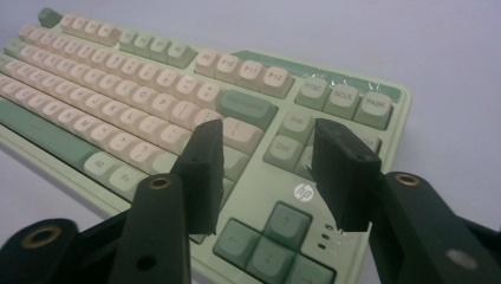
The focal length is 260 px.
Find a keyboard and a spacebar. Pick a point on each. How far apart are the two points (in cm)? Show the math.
Keyboard: at (111, 89), depth ≈ 19.4 cm
Spacebar: at (72, 150), depth ≈ 16.9 cm
Gap across the image ≈ 4.8 cm
Depth gap = 19.4 − 16.9 = 2.5 cm
Total distance = √(gap across the image² + depth gap²) = √(4.8² + 2.5²) = 5.4 cm
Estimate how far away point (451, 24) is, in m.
0.234
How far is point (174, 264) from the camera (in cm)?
4.9
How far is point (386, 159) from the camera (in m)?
0.138
